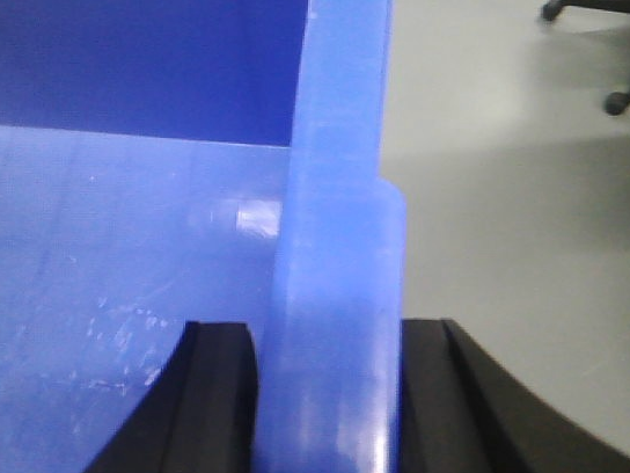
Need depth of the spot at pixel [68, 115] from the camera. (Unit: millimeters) 290 millimeters
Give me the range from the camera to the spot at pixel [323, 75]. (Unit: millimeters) 121 millimeters
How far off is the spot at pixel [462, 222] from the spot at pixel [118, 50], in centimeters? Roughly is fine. 124 centimeters
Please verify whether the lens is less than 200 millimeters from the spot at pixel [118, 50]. no
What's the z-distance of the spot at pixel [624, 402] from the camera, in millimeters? 1227 millimeters
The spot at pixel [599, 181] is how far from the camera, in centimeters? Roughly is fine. 146 centimeters
